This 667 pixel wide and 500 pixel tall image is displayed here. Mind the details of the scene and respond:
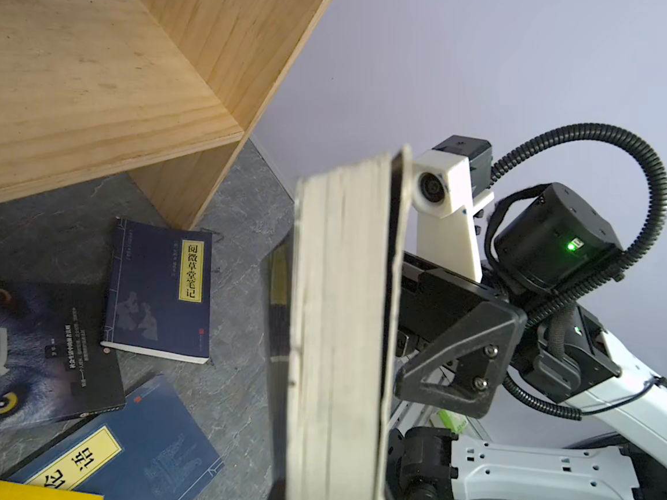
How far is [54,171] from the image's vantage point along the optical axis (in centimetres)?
29.2

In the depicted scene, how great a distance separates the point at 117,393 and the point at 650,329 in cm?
78.2

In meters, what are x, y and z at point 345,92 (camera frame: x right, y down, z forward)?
(0.021, -0.274, 0.763)

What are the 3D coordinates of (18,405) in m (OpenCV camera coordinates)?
(-0.299, 0.139, 0.351)

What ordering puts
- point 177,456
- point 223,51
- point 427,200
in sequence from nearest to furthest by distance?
point 427,200, point 177,456, point 223,51

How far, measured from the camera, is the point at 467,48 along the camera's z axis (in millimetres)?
655

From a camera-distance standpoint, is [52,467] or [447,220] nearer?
[447,220]

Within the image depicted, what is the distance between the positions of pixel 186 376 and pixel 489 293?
0.392 meters

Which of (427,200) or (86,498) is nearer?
(427,200)

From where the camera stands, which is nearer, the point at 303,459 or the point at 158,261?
the point at 303,459

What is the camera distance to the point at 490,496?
0.471 m

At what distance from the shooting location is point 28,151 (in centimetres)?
28.7

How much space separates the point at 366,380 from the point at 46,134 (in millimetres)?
349

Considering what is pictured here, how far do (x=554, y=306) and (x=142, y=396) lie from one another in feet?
1.394

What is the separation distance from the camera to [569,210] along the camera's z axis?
276mm

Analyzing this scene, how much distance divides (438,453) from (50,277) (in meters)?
0.520

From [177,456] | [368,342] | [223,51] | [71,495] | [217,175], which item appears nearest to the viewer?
[368,342]

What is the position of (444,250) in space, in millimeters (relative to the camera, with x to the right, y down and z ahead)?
(76, 1, 276)

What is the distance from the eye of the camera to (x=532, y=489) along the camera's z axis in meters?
0.452

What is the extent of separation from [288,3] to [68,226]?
1.217 ft

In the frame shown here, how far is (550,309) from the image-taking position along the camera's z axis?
309mm

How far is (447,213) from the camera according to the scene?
0.246m

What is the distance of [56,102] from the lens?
0.326 meters
